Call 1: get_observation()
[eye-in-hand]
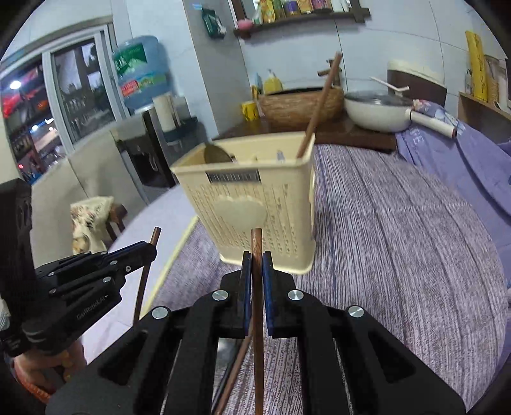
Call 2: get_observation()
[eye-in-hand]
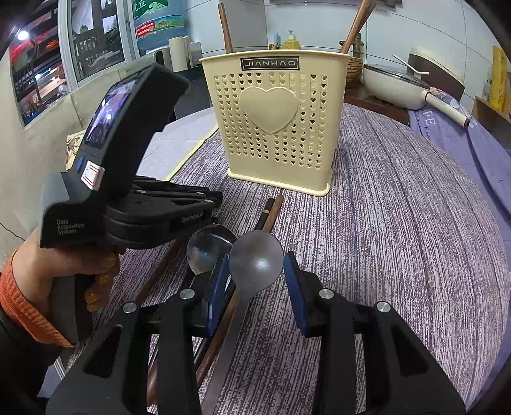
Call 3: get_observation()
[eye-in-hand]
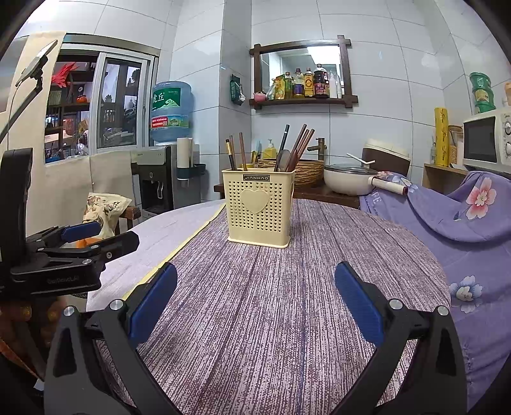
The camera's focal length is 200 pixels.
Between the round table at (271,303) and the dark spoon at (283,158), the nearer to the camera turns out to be the round table.
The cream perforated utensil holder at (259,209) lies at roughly 38.6cm from the camera.
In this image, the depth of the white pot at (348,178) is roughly 80.0cm.
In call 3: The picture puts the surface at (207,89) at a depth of 106.4cm.
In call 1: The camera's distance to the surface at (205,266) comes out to 27.8cm.
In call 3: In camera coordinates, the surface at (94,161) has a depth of 83.8cm.
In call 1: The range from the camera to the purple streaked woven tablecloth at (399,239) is 22.6cm.
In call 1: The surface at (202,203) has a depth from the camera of 21.0cm.
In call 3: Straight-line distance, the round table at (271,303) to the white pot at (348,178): 72.9cm.
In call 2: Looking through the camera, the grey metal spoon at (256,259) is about 12.2cm away.
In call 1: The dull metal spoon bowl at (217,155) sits 23.4cm from the camera.
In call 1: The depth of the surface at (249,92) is 107.8cm.
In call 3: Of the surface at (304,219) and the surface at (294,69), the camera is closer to the surface at (304,219).
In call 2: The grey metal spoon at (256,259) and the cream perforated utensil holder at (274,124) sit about 12.7cm from each other.
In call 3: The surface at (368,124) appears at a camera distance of 104.6cm.
